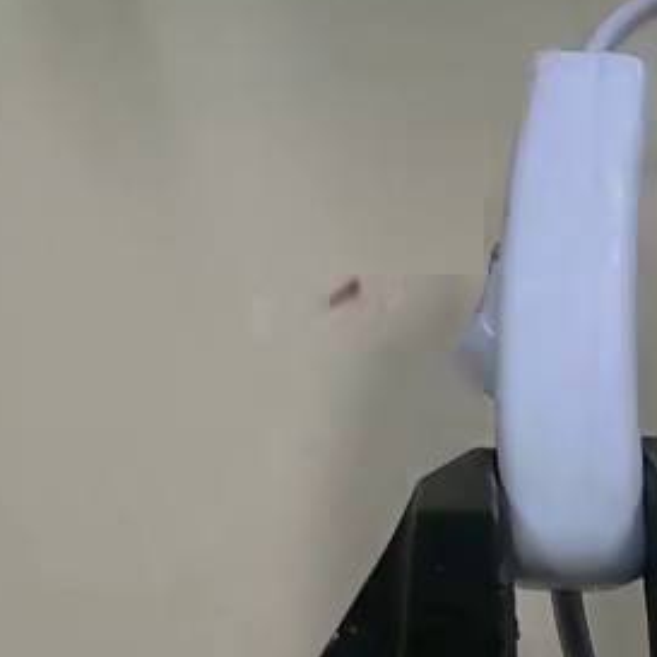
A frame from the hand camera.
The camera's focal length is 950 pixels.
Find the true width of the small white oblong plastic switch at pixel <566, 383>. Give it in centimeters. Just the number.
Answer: 1.3
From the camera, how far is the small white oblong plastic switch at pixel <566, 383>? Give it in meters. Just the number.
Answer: 0.089
